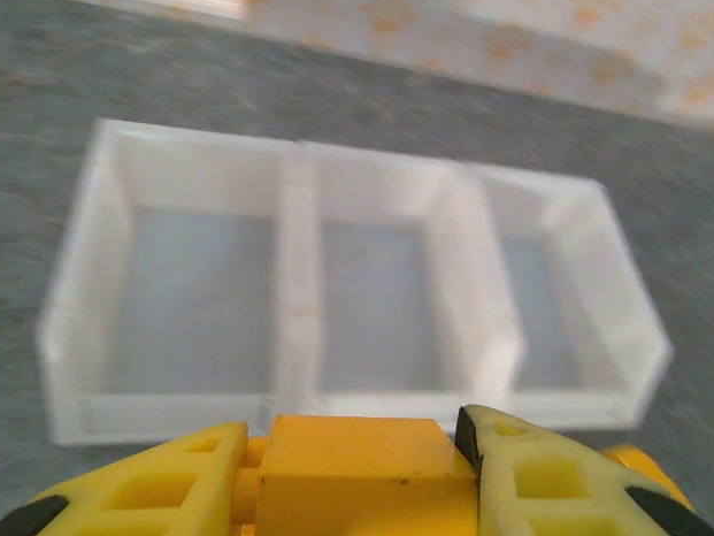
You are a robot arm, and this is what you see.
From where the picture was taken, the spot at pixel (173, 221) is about 33.4 cm away.
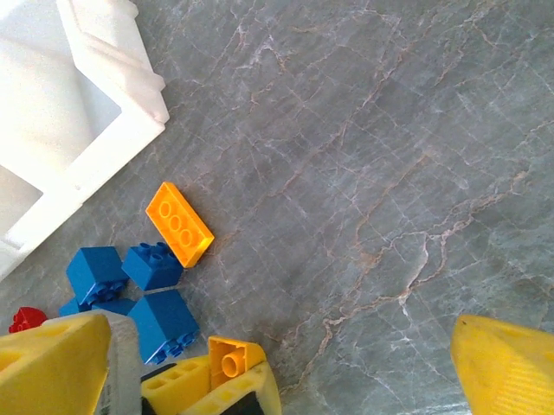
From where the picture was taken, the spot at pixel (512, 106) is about 16.3 cm away.
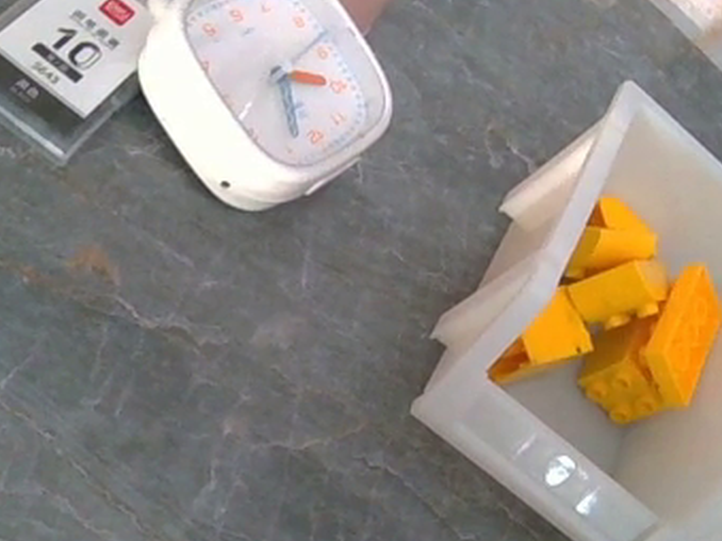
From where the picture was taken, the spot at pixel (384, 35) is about 44.4 cm away.
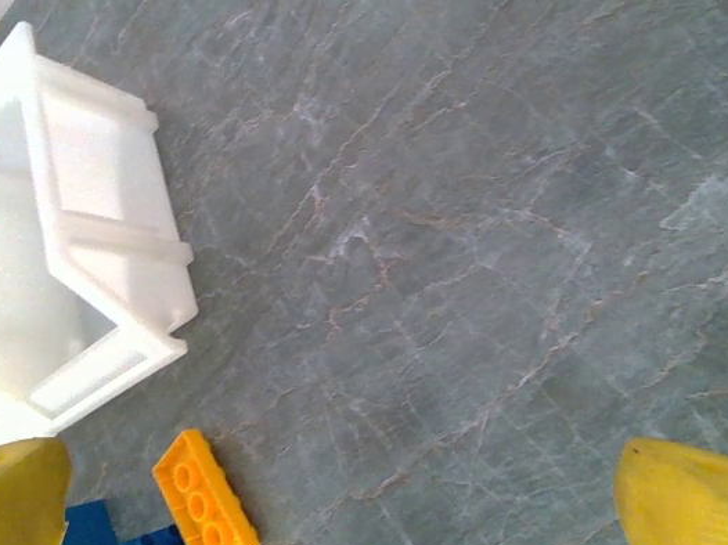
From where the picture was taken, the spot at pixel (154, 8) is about 33.4 cm away.
